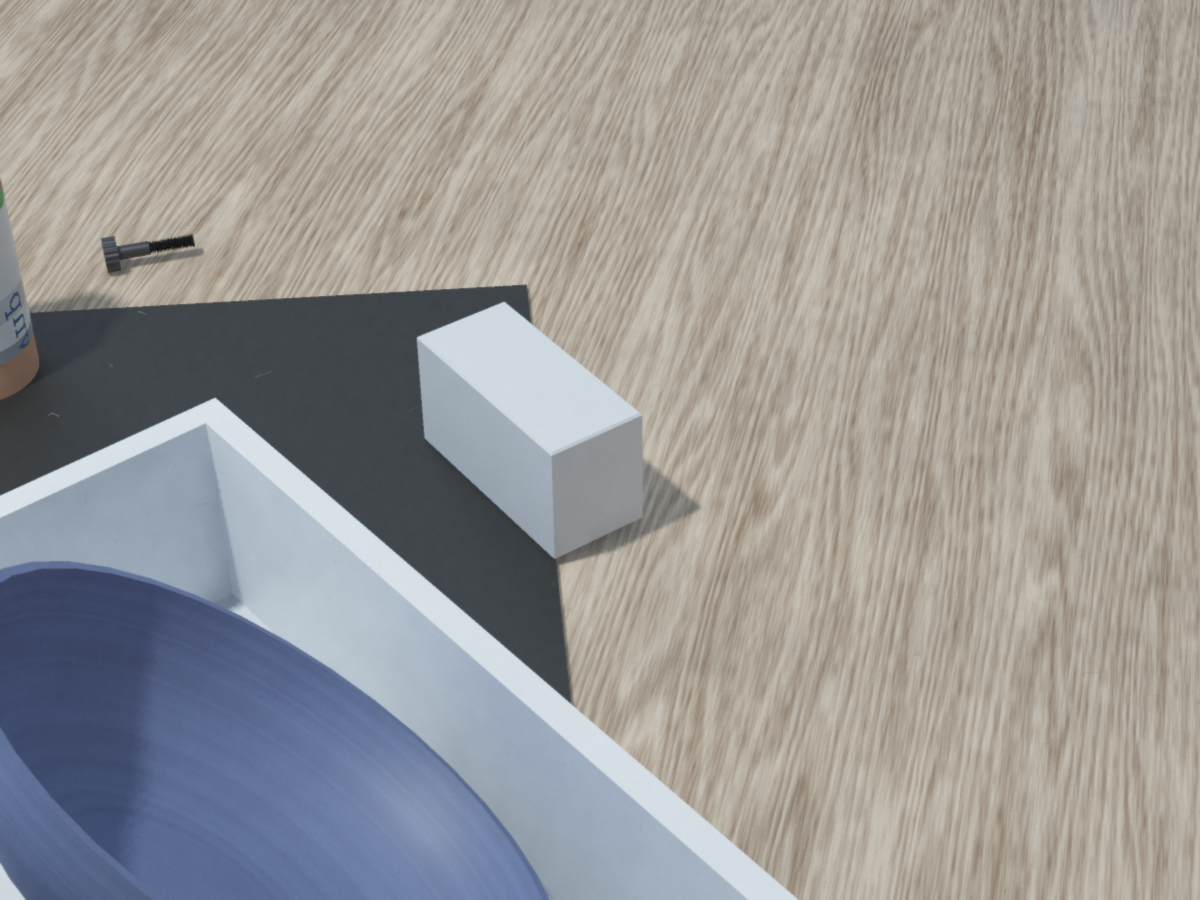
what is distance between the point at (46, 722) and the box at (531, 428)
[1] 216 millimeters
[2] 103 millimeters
[1]
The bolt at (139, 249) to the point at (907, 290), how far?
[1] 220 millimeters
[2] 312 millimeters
[2]
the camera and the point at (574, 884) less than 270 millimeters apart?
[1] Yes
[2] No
[2]
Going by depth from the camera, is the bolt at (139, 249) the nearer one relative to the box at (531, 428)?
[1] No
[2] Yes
[1]
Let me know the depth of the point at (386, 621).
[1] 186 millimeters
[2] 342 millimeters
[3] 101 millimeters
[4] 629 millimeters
[4]
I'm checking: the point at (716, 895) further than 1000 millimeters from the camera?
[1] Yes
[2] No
[2]
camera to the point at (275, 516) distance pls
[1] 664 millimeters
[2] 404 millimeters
[1]
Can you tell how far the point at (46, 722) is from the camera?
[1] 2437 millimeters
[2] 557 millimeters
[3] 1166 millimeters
[2]
